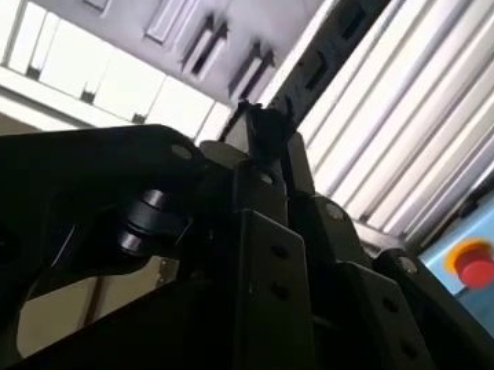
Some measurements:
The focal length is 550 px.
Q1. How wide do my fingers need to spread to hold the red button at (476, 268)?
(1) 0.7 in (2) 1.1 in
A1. (2) 1.1 in

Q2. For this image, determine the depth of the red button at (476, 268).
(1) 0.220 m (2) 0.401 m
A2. (2) 0.401 m

